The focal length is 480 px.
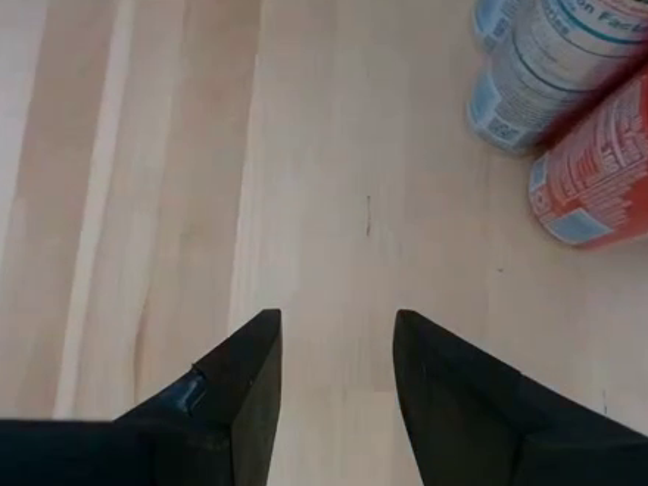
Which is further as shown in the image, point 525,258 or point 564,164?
point 525,258

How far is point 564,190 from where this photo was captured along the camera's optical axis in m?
0.230

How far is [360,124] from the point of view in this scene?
0.915ft

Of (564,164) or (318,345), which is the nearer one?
(564,164)

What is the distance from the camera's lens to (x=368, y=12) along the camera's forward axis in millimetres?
291

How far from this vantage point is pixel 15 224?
267 mm

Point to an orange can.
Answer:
(645, 146)

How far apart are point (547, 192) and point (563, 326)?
7.1cm

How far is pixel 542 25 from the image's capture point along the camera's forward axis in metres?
0.196

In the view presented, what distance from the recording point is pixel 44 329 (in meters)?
0.257

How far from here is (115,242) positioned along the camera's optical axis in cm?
26.6

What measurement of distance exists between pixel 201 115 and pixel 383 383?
185mm

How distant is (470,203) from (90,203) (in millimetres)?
217

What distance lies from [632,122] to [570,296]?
0.106 meters

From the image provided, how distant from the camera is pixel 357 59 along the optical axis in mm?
286

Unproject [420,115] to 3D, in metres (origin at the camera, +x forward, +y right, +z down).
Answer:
(0.280, 0.054, -0.073)

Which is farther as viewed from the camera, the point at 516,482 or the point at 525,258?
the point at 525,258

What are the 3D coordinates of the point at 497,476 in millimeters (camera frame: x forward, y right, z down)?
(62, 22, 30)
